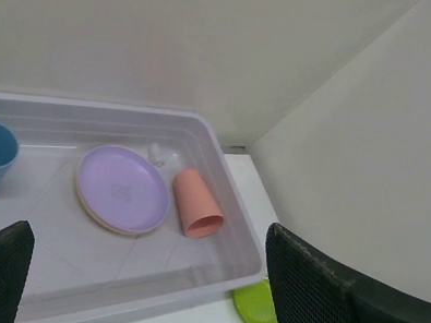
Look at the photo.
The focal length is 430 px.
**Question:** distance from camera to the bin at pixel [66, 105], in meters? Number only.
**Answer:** 0.751

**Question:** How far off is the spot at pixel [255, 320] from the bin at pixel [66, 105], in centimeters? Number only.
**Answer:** 56.6

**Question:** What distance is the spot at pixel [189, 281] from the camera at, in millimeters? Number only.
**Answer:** 837

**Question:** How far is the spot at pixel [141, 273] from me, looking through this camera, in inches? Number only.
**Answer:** 30.7

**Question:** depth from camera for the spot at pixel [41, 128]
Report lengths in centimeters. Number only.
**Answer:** 76.9

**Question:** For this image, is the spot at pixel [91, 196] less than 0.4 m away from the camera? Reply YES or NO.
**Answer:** NO

